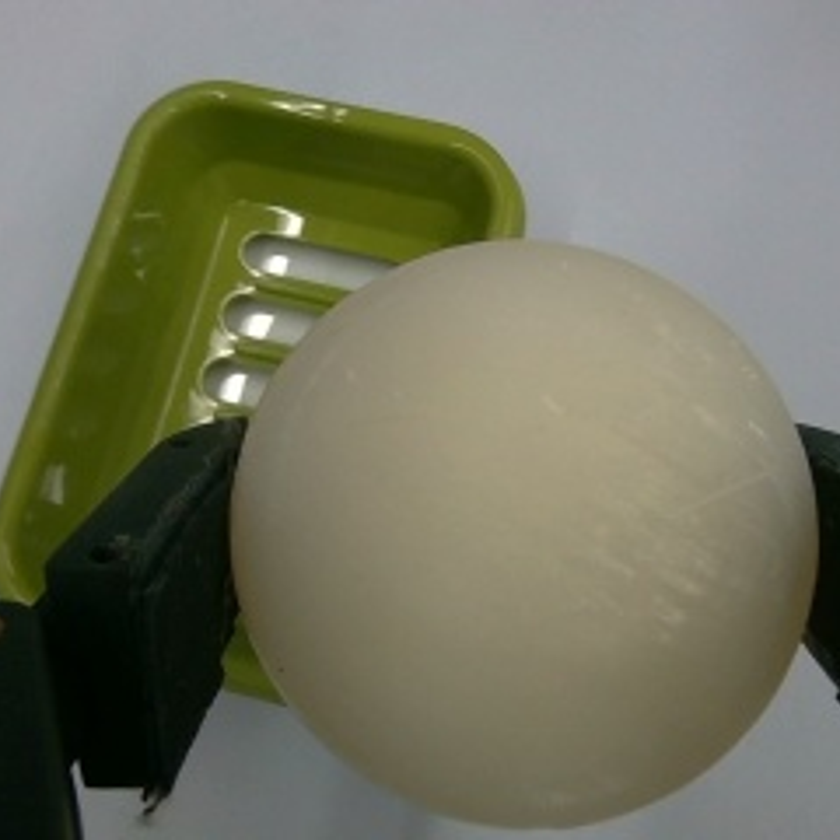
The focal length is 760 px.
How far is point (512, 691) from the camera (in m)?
0.073
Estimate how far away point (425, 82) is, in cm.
21.6
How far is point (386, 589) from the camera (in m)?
0.075
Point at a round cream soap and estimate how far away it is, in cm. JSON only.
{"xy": [526, 516], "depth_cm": 7.3}
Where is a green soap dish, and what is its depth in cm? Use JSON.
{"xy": [285, 190], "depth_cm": 19.4}
